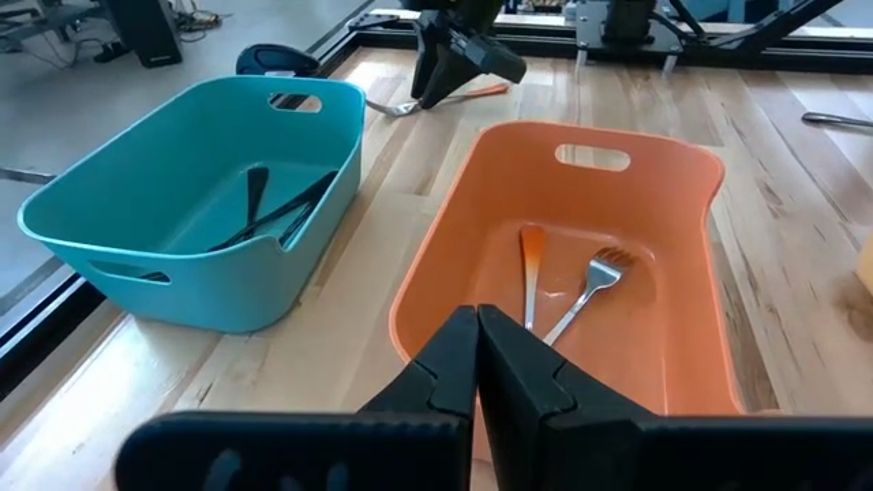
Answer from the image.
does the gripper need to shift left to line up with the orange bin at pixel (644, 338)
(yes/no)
no
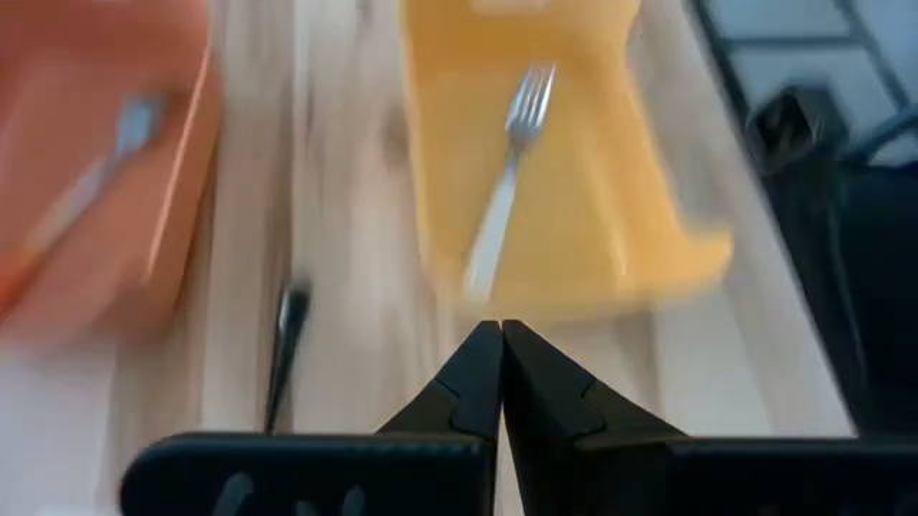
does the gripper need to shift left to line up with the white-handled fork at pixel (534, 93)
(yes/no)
no
